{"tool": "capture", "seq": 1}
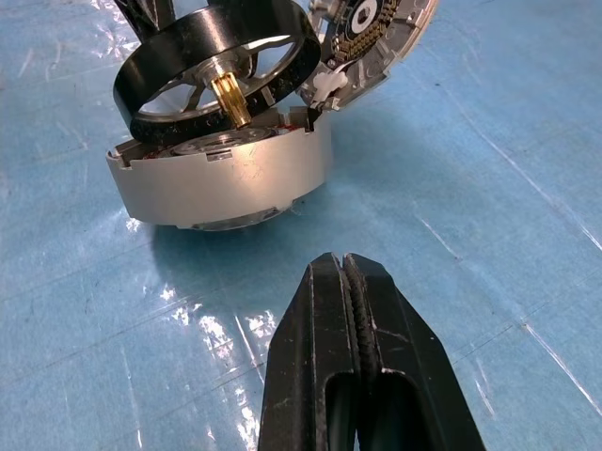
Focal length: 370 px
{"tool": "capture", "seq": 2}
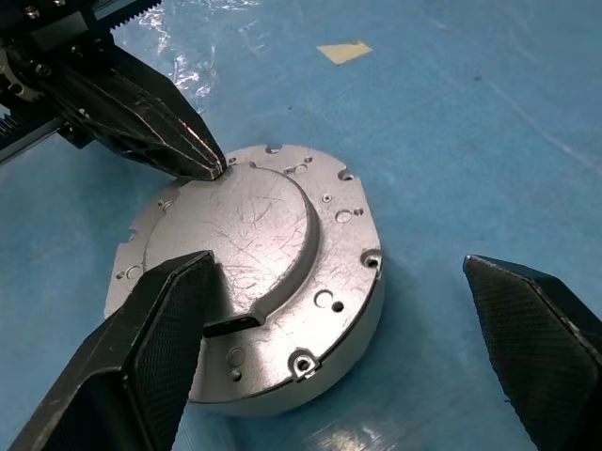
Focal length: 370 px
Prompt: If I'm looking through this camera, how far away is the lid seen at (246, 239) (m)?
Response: Approx. 0.110 metres.

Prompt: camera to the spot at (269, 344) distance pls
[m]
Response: Approx. 0.097 metres.

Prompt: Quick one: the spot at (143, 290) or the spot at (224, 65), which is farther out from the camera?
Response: The spot at (224, 65).

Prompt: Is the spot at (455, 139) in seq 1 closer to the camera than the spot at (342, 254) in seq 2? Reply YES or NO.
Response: NO.

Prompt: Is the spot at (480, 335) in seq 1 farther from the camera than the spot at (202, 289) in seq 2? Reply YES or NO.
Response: YES.

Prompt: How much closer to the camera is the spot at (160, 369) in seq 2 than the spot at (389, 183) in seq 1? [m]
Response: 0.135 metres.

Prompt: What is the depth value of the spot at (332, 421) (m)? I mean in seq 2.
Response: Approx. 0.119 metres.

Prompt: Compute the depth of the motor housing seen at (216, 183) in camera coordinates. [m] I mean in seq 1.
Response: Approx. 0.129 metres.

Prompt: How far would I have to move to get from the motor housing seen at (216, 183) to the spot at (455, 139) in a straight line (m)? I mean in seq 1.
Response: Approx. 0.158 metres.

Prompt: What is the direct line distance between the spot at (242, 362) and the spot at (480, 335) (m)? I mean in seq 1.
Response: Approx. 0.101 metres.

